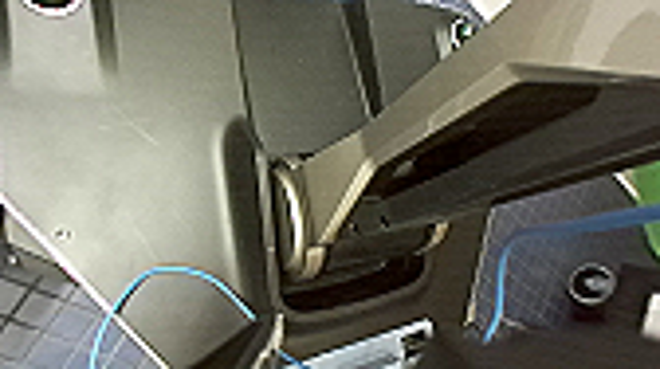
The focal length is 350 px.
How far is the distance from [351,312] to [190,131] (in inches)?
10.19

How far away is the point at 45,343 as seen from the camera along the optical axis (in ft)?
1.796

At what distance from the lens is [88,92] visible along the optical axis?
1.084ft

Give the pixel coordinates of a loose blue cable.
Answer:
[131, 288]

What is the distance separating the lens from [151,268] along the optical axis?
0.330 meters

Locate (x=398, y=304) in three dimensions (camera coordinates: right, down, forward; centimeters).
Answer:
(9.3, 13.9, 44.3)

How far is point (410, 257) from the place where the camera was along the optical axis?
461 millimetres

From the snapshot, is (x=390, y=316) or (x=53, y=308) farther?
(x=53, y=308)

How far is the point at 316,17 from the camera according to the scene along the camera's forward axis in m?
0.502

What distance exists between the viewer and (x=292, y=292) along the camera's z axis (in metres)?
0.418

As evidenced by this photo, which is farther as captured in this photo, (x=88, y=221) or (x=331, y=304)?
(x=331, y=304)

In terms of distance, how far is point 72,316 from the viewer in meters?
0.563

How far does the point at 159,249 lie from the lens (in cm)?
33.8

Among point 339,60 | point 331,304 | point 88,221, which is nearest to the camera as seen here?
point 88,221

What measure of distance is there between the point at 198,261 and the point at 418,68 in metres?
0.398

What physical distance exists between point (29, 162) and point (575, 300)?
1.418 meters

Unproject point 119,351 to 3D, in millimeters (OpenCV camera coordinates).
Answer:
(-345, 265, 589)

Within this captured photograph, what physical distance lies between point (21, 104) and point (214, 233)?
0.662 ft
